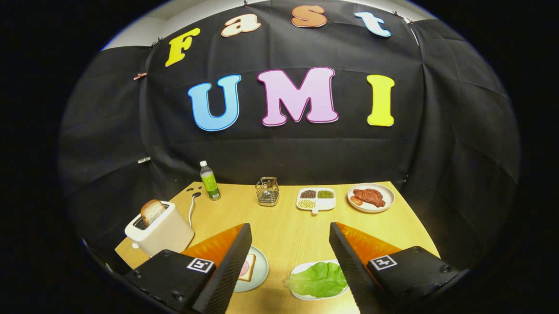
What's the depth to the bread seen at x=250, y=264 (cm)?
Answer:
32 centimetres.
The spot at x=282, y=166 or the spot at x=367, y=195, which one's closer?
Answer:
The spot at x=367, y=195.
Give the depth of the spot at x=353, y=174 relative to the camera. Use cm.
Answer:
78 centimetres.
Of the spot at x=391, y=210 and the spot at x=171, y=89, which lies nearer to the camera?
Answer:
The spot at x=391, y=210.
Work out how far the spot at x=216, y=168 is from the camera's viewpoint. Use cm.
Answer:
90 centimetres.
